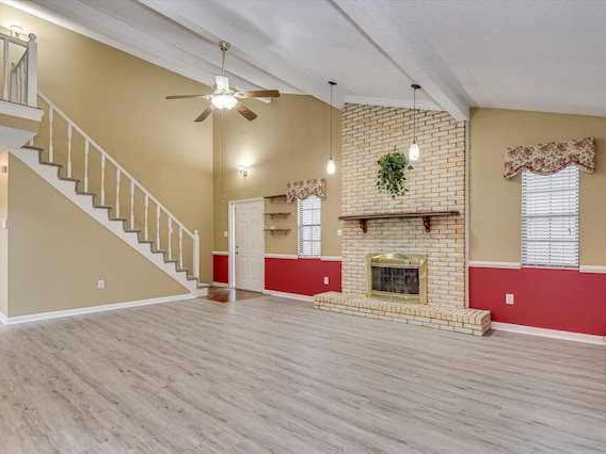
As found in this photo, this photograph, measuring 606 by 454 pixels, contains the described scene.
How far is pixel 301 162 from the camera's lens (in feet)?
23.5

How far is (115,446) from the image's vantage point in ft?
7.23

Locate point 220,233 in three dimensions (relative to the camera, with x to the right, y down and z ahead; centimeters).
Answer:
(-208, 17, 892)

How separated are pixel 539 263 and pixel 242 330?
3993 mm

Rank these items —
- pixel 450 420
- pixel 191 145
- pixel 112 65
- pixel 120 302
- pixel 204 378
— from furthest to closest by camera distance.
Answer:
pixel 191 145 > pixel 112 65 > pixel 120 302 > pixel 204 378 > pixel 450 420

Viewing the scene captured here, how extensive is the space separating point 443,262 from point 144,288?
17.1 ft

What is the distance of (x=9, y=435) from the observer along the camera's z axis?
231cm

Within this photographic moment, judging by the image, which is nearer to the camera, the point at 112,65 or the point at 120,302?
the point at 120,302

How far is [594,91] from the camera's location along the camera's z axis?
139 inches

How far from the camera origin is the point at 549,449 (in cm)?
224

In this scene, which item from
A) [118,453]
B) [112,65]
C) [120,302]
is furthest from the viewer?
[112,65]

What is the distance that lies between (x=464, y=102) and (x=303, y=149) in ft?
10.3

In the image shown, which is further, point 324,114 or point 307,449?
point 324,114

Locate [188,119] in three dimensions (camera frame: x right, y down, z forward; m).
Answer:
(-2.79, -2.60, 8.60)

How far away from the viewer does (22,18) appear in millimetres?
6268

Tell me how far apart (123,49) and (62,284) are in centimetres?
494

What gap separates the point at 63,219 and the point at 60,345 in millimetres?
2336

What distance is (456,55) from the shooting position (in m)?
3.42

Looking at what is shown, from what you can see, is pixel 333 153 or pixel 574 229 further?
pixel 333 153

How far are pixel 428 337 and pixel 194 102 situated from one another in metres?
7.44

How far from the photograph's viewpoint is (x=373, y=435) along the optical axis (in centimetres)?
236

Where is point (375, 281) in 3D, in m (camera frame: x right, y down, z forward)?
(1.22, 0.94, 6.11)

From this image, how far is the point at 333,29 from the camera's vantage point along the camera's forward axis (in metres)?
3.47
